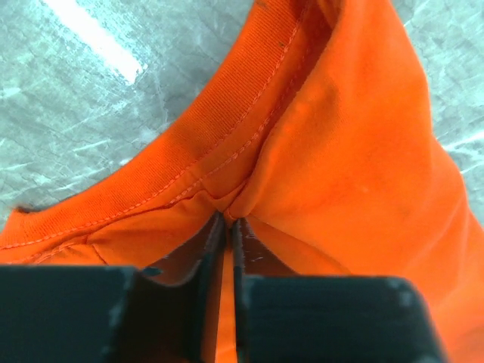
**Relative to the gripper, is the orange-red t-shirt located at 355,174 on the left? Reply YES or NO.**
NO

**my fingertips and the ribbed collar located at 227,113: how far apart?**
5.3 cm from the fingertips.

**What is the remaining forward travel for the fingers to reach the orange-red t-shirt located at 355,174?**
1.2 cm ahead.

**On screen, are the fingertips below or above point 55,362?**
The fingertips appear above point 55,362 in the photo.

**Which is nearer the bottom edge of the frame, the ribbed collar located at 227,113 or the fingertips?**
The fingertips are closer to the bottom edge than the ribbed collar located at 227,113.

